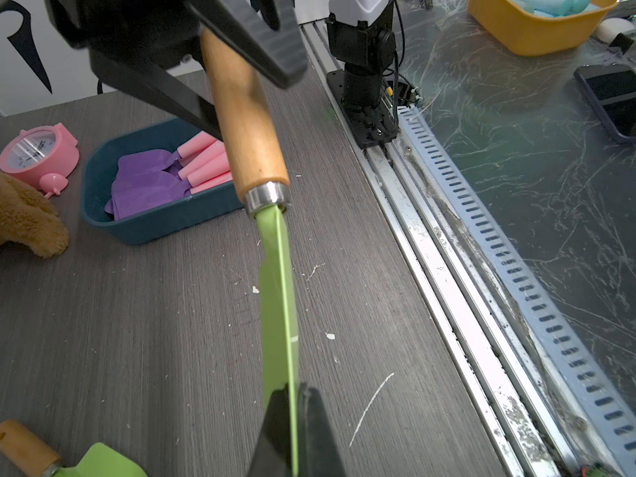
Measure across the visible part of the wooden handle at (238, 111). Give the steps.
True span ~ 2.1 cm
Endpoints: (217, 117), (267, 103)
Apparent span = sqrt((267 - 217)**2 + (117 - 103)**2) = 52 px
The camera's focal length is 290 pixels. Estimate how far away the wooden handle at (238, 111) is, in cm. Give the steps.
Depth = focal length * true span / apparent span = 290 * 2.1 / 52 = 11.7 cm
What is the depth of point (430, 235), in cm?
36.7
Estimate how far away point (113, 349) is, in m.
0.332
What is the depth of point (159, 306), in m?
0.352
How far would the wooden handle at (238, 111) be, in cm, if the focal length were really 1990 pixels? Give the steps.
Depth = focal length * true span / apparent span = 1990 * 2.1 / 52 = 80.4 cm
